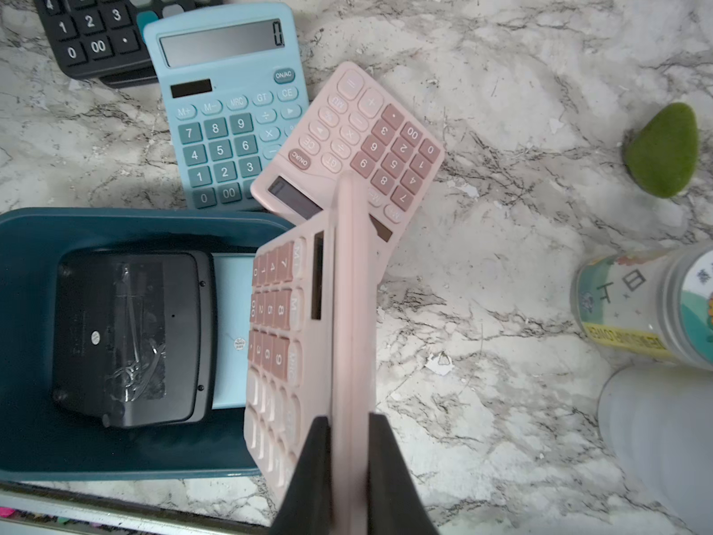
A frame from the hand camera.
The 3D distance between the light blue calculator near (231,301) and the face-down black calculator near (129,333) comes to 3 inches.
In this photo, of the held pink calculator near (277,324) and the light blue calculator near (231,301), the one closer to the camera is the held pink calculator.
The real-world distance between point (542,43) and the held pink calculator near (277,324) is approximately 14 inches.
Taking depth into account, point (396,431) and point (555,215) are 10 inches apart.
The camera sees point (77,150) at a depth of 10 inches.
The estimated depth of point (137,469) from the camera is 8 inches.
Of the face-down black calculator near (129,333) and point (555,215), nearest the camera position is the face-down black calculator near (129,333).
